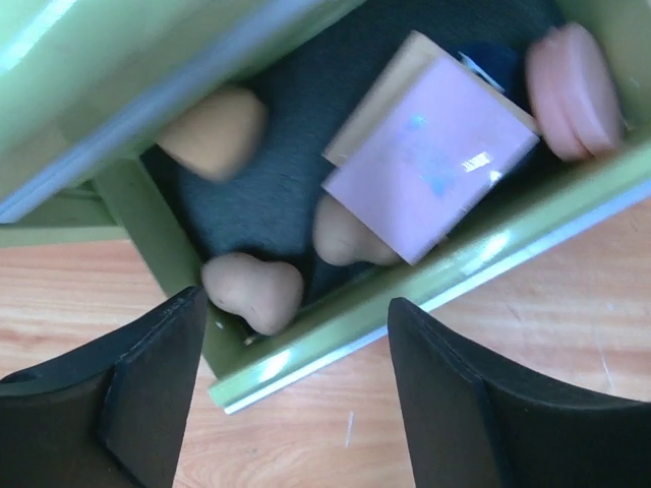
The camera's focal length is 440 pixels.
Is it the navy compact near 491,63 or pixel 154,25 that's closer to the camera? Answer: Pixel 154,25.
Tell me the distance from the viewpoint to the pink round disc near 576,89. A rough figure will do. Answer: Approx. 18 centimetres.
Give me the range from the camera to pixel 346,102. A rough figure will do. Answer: Approx. 24 centimetres.
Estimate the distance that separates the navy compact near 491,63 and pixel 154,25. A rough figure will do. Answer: Approx. 16 centimetres.
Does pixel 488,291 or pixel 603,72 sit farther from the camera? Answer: Pixel 488,291.
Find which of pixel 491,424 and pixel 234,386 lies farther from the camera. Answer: Pixel 234,386.
